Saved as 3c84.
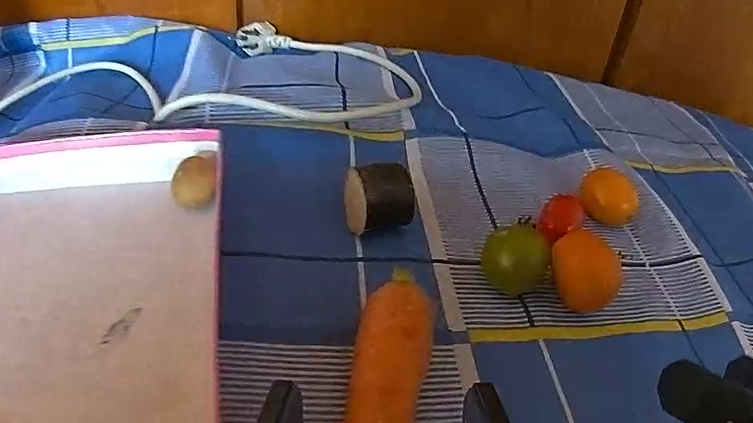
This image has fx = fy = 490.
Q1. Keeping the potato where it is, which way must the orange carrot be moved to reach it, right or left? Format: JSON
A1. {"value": "left"}

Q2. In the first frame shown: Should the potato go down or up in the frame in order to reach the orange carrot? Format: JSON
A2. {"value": "down"}

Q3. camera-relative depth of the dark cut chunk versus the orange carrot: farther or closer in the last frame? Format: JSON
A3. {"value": "farther"}

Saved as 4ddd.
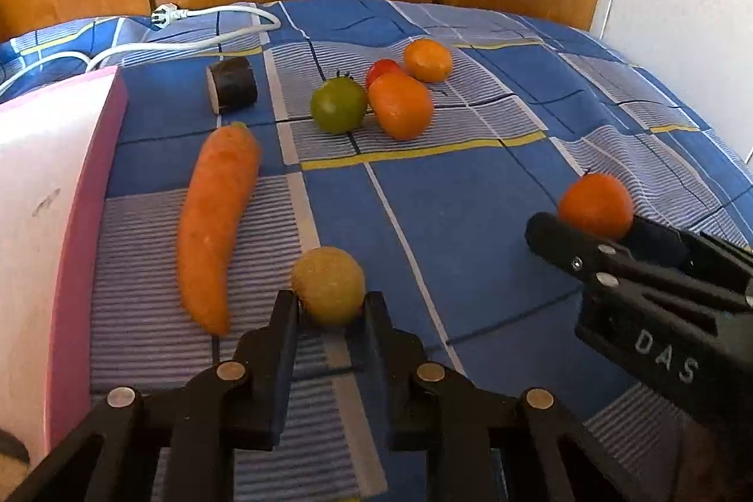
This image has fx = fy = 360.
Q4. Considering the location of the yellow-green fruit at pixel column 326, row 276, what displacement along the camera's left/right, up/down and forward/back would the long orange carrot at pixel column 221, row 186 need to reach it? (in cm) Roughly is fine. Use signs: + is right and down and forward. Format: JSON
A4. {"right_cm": 4, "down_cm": 3, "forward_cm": -3}

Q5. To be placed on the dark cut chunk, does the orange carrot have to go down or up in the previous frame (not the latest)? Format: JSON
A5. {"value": "up"}

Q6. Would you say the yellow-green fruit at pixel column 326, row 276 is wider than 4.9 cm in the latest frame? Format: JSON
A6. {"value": false}

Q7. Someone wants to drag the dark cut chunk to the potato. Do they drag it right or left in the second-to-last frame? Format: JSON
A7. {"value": "left"}

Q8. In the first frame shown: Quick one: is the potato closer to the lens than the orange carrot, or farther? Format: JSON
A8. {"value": "farther"}

